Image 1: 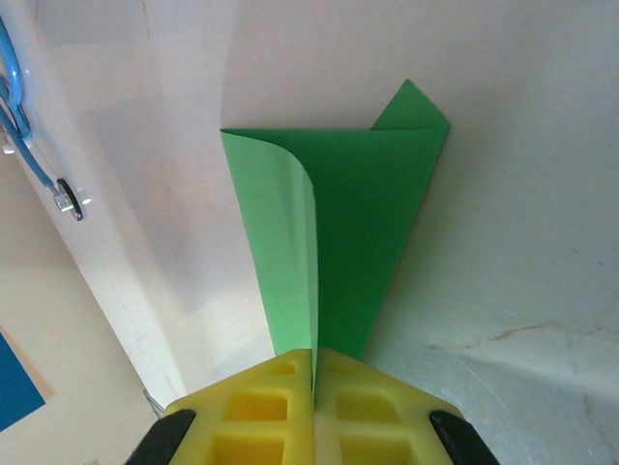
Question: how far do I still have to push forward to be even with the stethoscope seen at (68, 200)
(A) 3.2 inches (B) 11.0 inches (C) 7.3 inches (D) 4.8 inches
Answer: B

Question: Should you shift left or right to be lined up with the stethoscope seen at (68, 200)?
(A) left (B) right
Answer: A

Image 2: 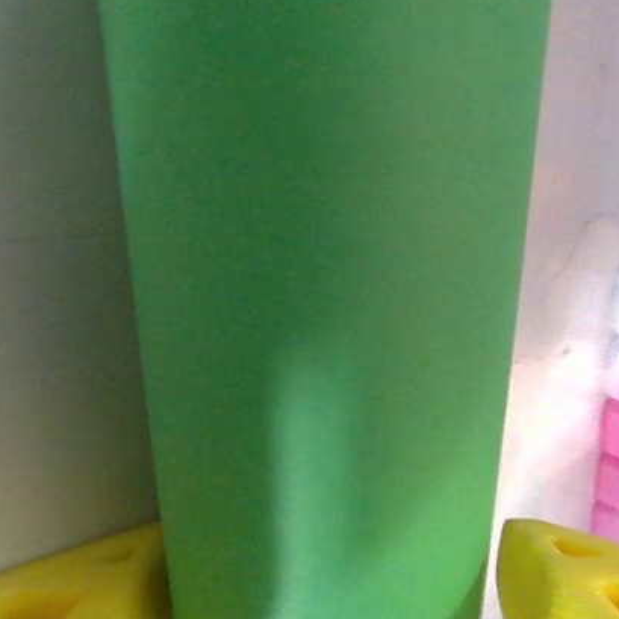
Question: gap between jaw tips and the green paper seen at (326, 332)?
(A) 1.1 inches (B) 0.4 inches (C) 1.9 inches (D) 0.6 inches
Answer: C

